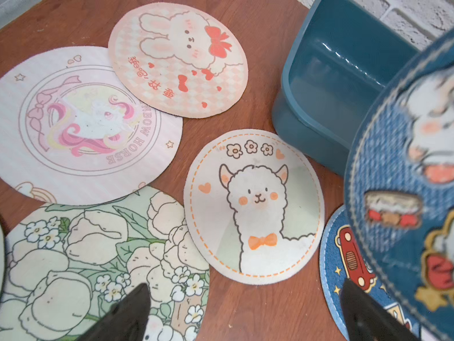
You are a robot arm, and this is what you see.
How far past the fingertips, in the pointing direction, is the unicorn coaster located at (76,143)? 0.13 m
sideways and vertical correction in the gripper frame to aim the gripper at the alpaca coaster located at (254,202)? 0.01 m right / 0.04 m down
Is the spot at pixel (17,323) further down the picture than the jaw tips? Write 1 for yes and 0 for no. 1
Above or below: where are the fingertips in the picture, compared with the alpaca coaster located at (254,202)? below
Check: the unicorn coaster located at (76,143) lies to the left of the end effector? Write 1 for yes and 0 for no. 1
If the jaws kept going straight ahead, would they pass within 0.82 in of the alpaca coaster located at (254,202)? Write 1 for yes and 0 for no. 0
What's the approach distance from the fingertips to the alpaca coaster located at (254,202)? 0.13 m
